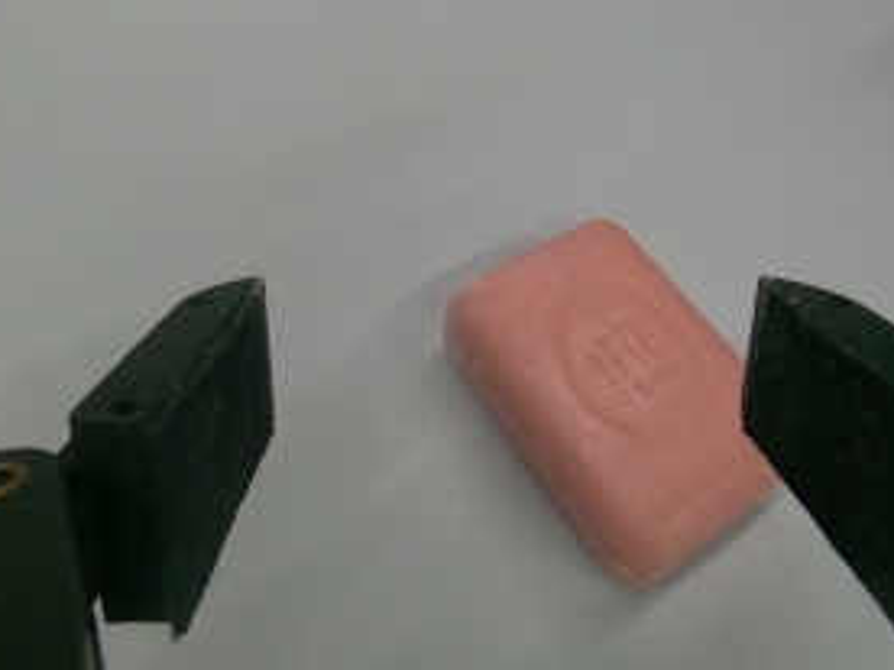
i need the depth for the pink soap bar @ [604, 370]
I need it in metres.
around 0.160 metres
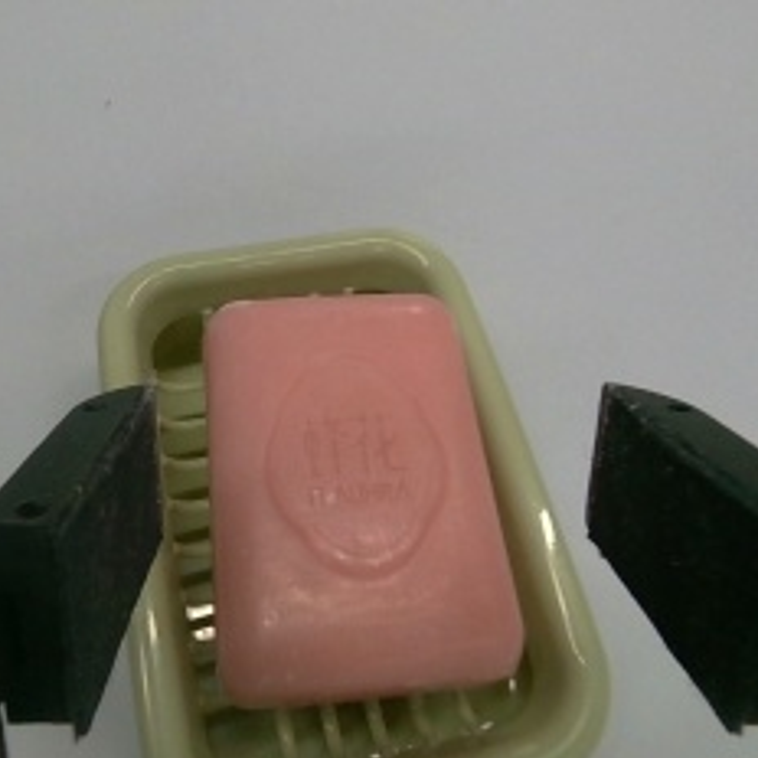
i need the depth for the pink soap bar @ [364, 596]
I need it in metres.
around 0.117 metres
